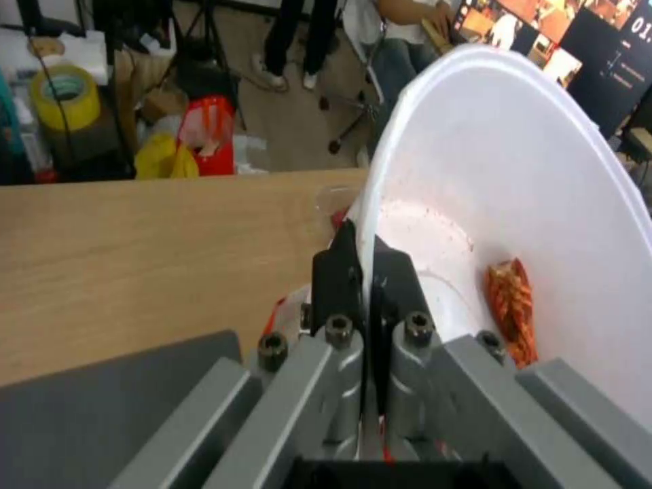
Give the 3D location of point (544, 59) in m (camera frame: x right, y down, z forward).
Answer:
(0.690, -0.438, 1.027)

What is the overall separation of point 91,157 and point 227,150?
0.720 metres

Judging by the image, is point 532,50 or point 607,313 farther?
point 532,50

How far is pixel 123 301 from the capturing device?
49.3 centimetres

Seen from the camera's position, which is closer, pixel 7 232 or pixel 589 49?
pixel 7 232

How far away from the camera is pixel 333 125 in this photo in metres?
2.237

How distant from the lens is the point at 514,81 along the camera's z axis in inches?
7.23

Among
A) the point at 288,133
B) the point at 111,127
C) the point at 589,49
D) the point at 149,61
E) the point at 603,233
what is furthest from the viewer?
the point at 288,133

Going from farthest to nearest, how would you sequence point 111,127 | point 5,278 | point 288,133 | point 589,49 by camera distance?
1. point 288,133
2. point 589,49
3. point 111,127
4. point 5,278

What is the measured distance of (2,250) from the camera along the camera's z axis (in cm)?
47.4

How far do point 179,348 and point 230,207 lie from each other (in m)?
0.236

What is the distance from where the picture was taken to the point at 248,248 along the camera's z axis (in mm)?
612

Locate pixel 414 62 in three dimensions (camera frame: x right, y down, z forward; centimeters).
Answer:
(45.5, -69.9, 167.4)

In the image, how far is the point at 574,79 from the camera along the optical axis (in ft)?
3.348

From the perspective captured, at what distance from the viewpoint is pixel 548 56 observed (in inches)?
40.02

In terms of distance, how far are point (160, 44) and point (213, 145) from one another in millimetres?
685

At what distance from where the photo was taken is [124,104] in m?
1.396

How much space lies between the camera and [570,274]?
0.211 metres

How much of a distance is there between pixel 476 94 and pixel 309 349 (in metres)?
0.158

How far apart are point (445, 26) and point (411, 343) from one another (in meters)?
1.575

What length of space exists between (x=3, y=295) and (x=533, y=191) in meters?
0.628

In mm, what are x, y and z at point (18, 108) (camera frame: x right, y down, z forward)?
(-657, -219, 698)

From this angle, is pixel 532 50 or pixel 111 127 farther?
pixel 532 50
